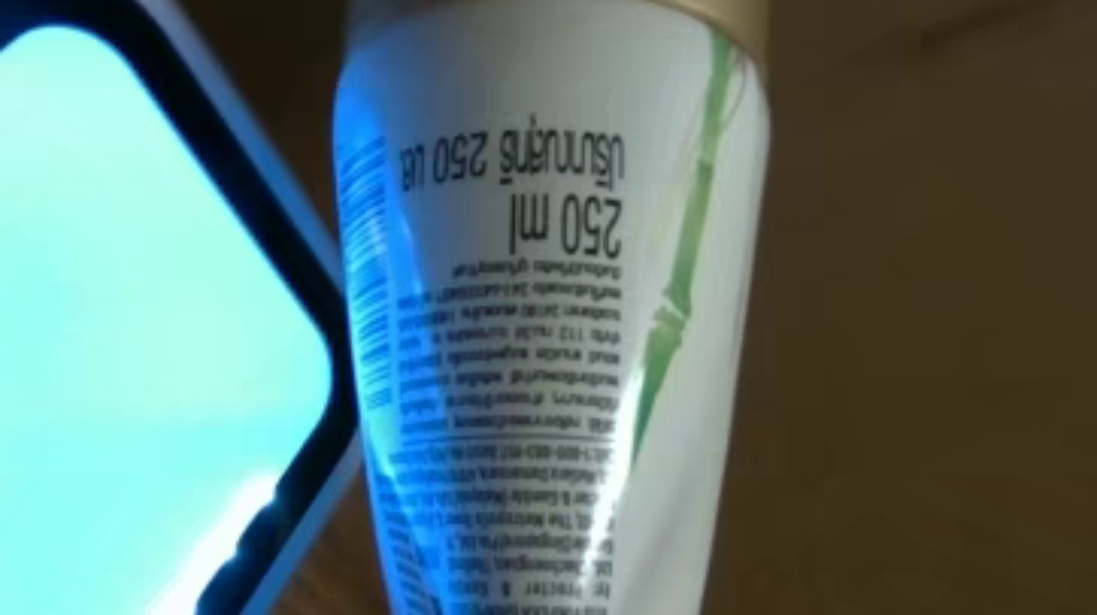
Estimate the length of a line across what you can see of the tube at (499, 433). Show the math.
Real size ~ 3.8 cm
Endpoints: (363, 432), (724, 437)
Apparent size = sqrt((724 - 363)**2 + (437 - 432)**2) = 361 px
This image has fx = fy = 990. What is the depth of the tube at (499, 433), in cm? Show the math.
Depth = focal length * real size / apparent size = 990 * 3.8 / 361 = 10.4 cm
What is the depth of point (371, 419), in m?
0.10
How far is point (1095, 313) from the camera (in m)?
0.21
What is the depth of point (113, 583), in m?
0.11
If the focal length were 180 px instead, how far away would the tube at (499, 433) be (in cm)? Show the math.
Depth = focal length * real size / apparent size = 180 * 3.8 / 361 = 1.9 cm
